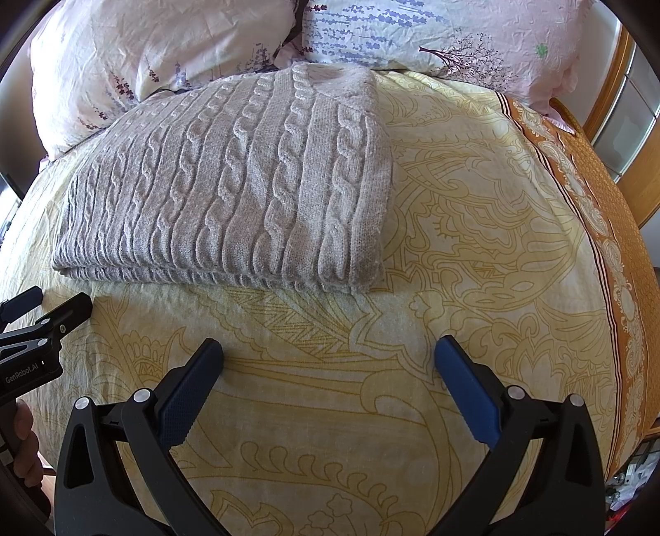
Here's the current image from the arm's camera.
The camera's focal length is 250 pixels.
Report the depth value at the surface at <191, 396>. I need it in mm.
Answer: Roughly 66 mm
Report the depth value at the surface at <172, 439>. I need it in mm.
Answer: Roughly 49 mm
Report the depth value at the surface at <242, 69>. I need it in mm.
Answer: Roughly 201 mm
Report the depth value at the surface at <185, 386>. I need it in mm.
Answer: Roughly 65 mm
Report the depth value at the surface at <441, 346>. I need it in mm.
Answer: Roughly 90 mm
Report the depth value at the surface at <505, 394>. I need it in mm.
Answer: Roughly 53 mm
